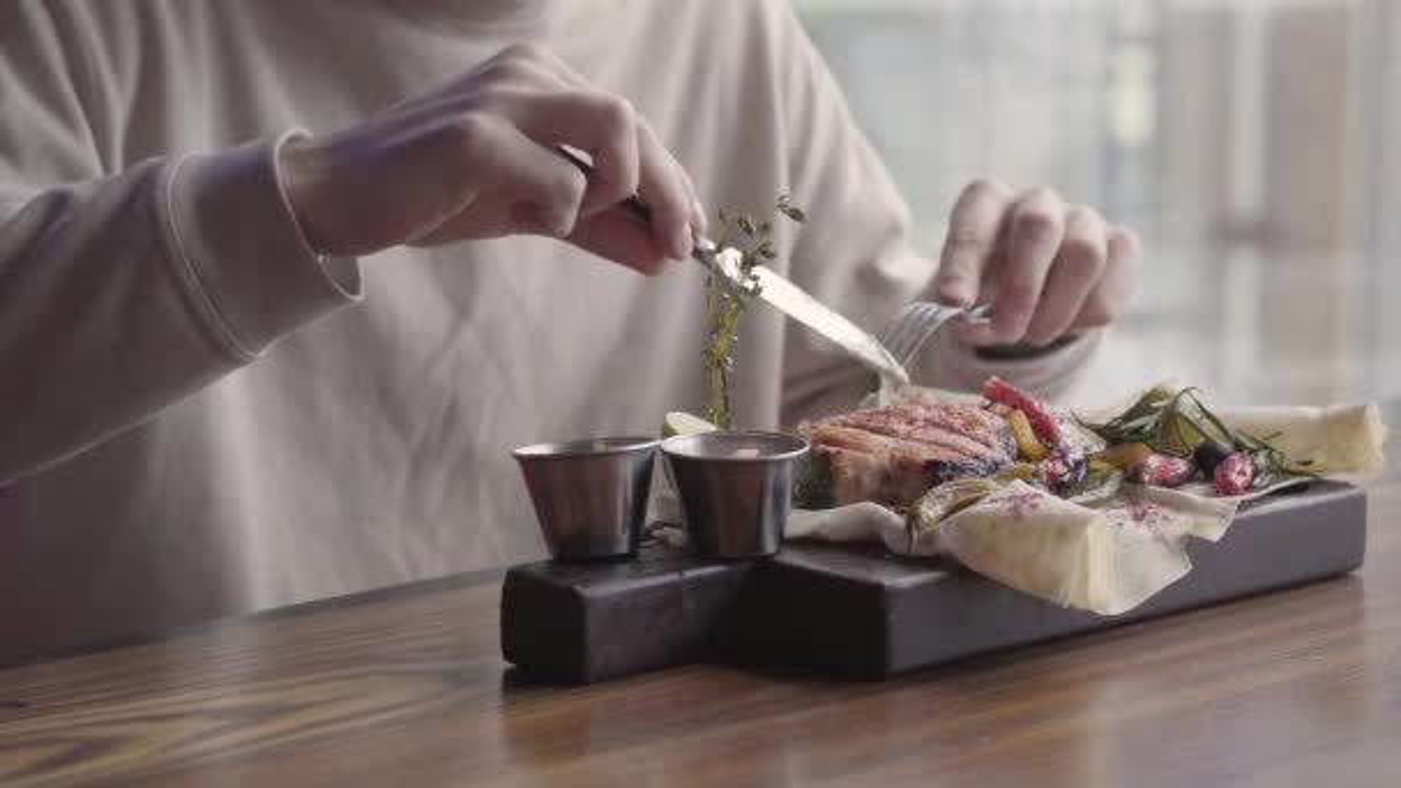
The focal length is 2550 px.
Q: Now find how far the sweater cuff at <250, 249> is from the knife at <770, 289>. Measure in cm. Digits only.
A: 27
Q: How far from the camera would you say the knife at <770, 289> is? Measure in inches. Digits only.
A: 50
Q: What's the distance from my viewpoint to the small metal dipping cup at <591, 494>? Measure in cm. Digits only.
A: 103
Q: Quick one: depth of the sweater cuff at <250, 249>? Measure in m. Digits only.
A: 1.13
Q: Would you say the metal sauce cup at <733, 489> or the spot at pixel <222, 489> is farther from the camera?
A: spot at pixel <222, 489>
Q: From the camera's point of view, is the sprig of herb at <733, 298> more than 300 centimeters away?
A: nope
